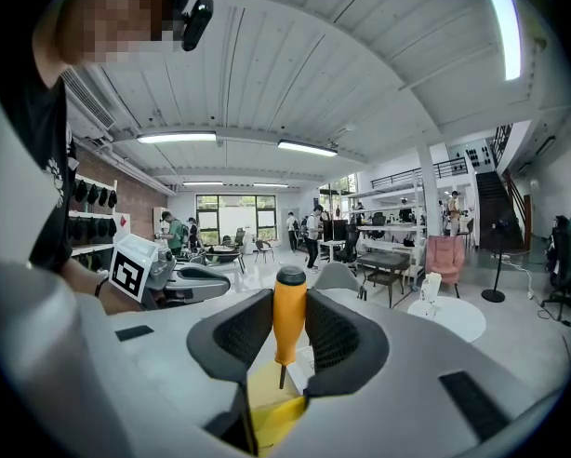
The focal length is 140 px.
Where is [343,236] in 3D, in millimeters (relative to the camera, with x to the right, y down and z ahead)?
(1304, 186, 3025)

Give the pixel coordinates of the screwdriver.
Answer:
[288,310]

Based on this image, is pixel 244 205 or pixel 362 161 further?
pixel 244 205

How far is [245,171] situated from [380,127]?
3.568 m

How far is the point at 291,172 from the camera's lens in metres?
4.421

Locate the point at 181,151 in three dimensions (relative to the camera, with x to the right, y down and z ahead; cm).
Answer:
(-233.2, -169.9, 248.2)

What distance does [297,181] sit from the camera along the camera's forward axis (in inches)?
188.15

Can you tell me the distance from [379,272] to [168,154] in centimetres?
492.0

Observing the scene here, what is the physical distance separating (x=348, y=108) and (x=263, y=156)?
222.7 cm

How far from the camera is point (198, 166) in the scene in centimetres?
334.0

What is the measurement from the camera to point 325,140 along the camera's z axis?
2.534 meters

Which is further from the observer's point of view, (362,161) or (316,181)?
(316,181)

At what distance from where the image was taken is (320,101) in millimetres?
1499

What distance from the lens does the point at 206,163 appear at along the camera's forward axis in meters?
3.266

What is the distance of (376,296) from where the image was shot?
1.916m

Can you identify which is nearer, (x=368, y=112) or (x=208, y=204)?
(x=368, y=112)

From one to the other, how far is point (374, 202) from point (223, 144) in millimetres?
8549

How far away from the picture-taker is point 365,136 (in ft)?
7.437
